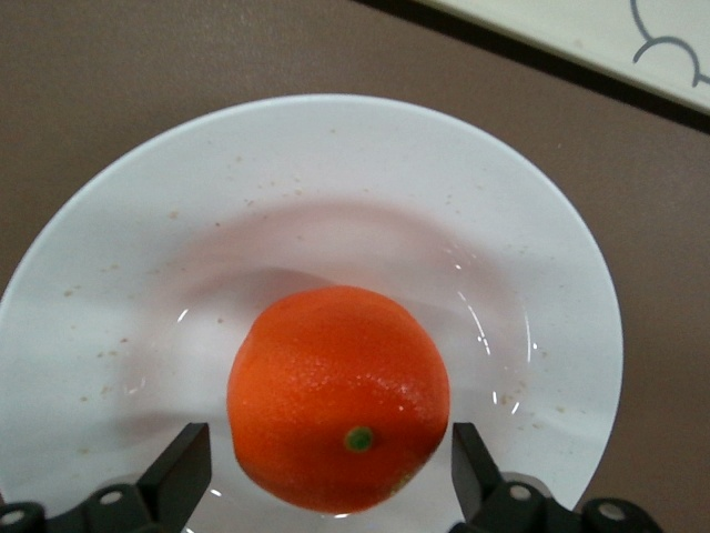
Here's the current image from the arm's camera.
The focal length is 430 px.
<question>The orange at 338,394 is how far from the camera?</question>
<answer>0.122 metres</answer>
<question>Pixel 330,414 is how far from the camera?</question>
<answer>0.122 metres</answer>
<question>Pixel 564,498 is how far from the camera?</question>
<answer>0.180 metres</answer>
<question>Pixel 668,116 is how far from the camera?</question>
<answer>0.179 metres</answer>
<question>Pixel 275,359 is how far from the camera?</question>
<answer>0.127 metres</answer>
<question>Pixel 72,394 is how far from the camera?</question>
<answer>0.153 metres</answer>
